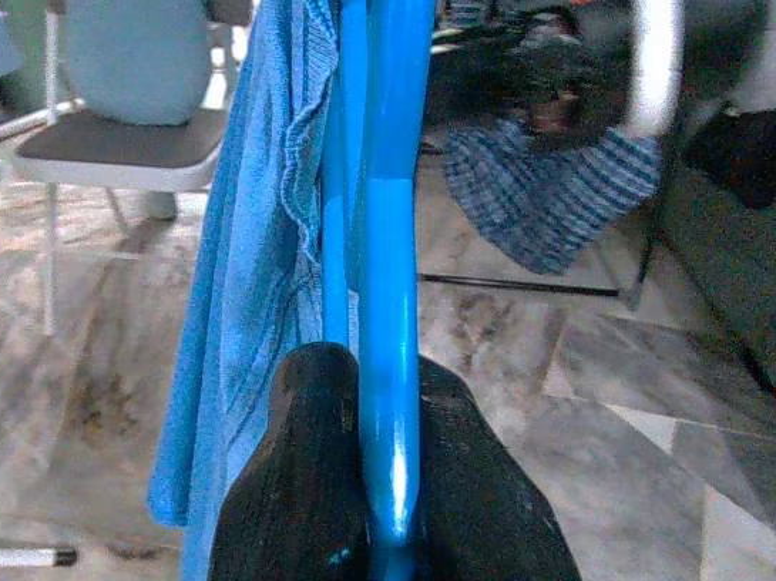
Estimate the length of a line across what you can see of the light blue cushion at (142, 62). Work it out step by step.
Real span ≈ 26.2 cm
Edge pixels: (67, 62), (210, 62)
Span in the image = 210 - 67 = 143 px
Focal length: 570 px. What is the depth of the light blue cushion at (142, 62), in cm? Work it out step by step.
Distance from the camera = focal length * real span / span in the image = 570 * 26.2 / 143 = 104.4 cm
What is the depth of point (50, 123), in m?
1.055
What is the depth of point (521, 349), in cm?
123.8
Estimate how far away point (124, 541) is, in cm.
85.1
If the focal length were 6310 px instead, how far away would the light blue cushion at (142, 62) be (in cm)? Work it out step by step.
Distance from the camera = focal length * real span / span in the image = 6310 * 26.2 / 143 = 1156.1 cm
